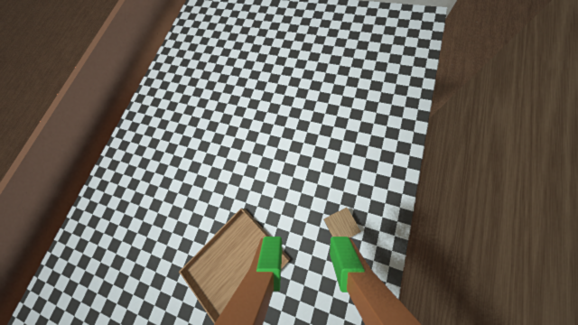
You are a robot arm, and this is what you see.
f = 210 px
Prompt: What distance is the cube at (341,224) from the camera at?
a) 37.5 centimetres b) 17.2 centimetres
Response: a)

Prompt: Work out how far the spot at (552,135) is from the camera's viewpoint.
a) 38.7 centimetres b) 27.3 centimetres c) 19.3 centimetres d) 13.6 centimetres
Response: a)

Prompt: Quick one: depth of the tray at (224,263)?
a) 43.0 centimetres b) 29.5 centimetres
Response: a)

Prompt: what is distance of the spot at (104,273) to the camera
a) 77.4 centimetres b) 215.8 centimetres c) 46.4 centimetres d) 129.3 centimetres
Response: c)

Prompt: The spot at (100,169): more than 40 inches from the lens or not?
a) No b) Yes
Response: a)

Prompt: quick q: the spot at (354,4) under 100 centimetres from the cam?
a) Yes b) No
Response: a)

